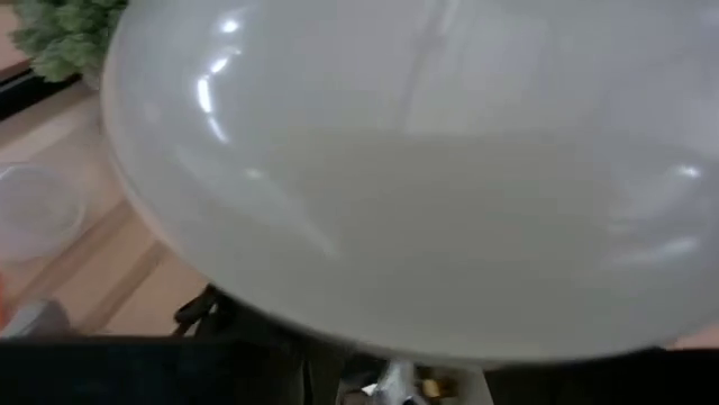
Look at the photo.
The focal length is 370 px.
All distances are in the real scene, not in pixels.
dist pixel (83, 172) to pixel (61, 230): 6.8 cm.
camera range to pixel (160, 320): 20.7 cm.
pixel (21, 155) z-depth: 27.5 cm.
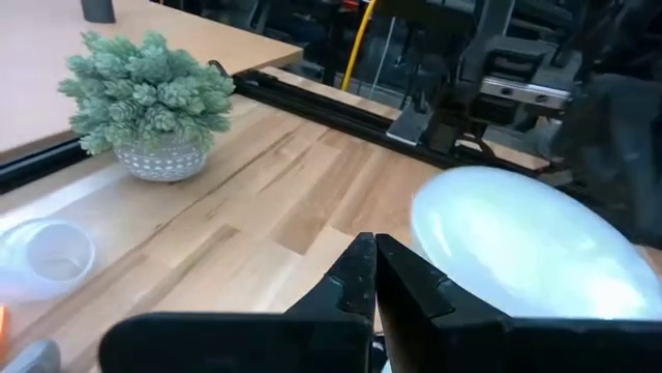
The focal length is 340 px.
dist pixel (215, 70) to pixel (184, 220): 15.5 cm.
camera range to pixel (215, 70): 34.4 cm.
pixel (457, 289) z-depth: 6.7 cm.
